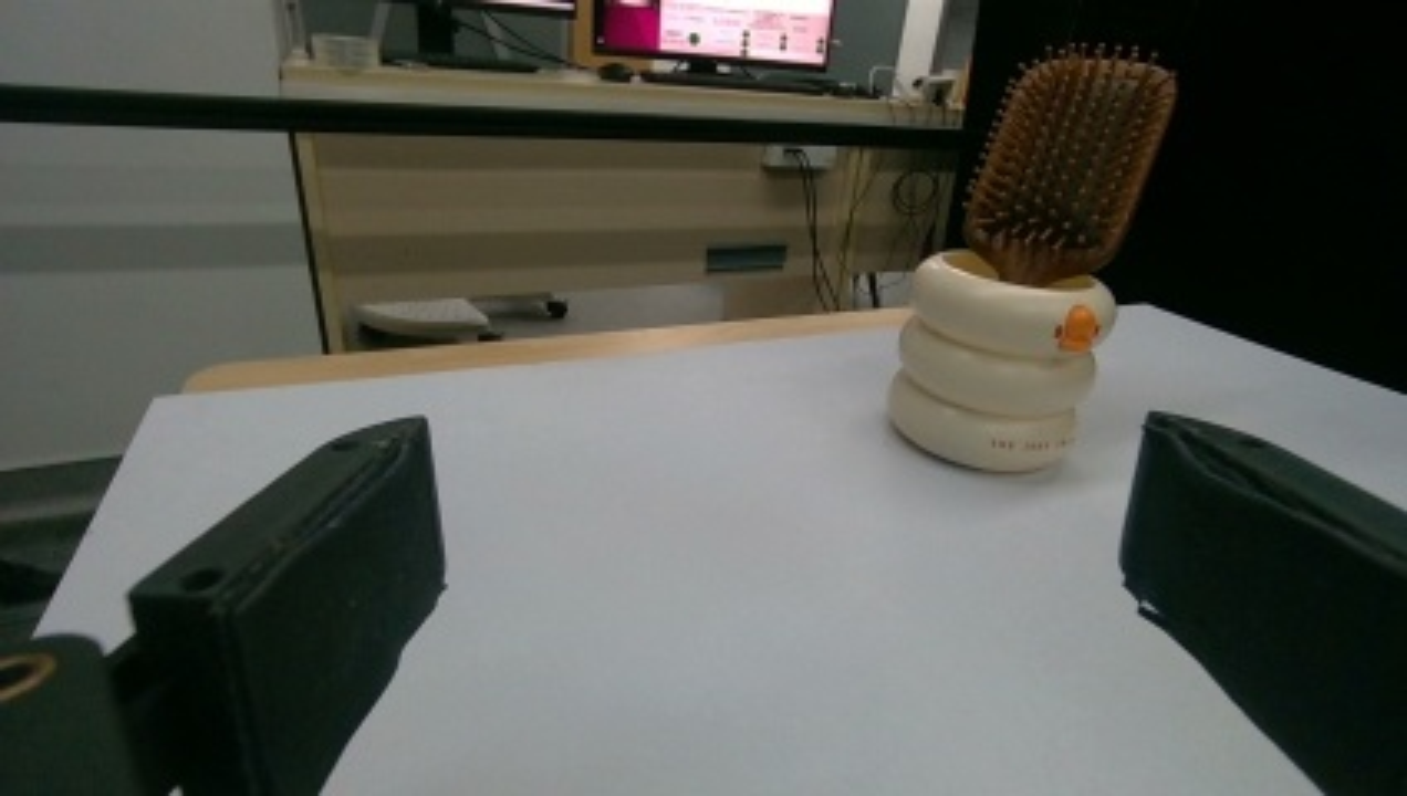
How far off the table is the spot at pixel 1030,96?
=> 0.181 metres.
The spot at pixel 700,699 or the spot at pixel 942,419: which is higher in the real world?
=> The spot at pixel 942,419.
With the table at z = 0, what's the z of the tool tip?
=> 0.132 metres.
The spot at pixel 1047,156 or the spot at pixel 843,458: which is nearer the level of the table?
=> The spot at pixel 843,458.
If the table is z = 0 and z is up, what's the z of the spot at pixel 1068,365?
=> 0.064 metres.
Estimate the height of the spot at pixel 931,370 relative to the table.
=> 0.048 metres.
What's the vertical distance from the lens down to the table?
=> 0.187 metres.
